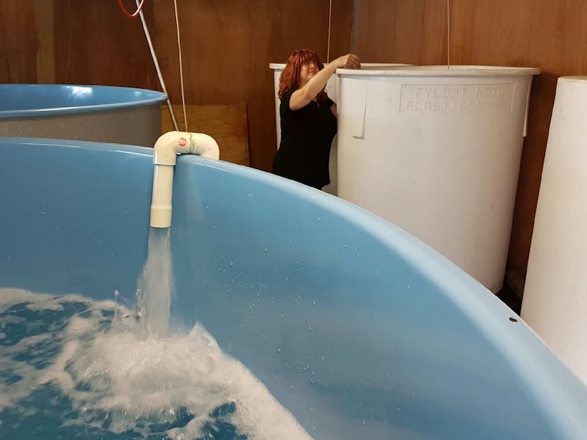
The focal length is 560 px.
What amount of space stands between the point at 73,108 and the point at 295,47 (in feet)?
5.42

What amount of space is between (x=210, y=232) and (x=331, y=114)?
1188 millimetres

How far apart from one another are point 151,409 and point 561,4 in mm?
1341

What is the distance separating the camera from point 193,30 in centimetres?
257

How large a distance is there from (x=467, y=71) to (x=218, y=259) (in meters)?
0.79

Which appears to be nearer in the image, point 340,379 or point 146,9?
point 340,379

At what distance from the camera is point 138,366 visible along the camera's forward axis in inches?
38.3

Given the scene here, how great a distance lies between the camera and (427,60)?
210 cm

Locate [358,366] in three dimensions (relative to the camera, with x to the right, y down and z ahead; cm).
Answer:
(7, 17, 64)

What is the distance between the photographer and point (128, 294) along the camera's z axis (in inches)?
46.0

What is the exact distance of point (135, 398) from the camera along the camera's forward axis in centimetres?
90

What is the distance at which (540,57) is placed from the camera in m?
1.50

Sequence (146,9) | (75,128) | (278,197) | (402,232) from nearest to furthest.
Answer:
(402,232) < (278,197) < (75,128) < (146,9)

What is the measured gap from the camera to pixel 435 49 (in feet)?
6.70

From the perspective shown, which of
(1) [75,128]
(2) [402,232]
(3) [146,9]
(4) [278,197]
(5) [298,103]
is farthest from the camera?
(3) [146,9]

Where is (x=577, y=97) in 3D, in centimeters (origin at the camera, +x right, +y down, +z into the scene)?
(45, -19, 89)

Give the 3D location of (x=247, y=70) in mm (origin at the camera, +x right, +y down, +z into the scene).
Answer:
(-220, -719, 2693)

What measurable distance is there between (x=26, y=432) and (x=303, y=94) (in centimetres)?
138

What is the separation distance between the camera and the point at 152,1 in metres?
2.48

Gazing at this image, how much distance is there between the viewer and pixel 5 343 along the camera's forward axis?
1.04 metres

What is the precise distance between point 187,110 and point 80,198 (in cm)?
154

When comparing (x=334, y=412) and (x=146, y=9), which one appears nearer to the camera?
(x=334, y=412)

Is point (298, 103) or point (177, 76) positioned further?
point (177, 76)
